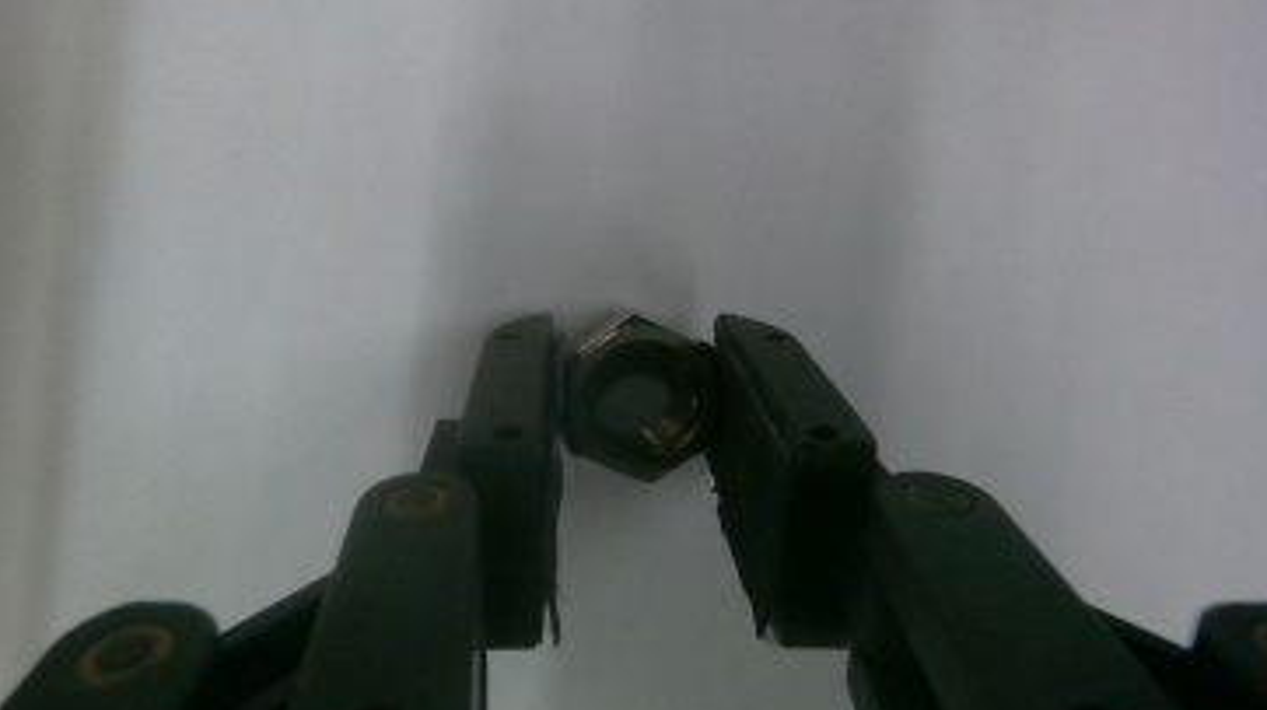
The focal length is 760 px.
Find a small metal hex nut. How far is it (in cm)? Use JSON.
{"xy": [638, 372], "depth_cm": 9.0}
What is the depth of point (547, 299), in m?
0.108
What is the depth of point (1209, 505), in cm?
12.3
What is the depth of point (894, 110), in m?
0.113
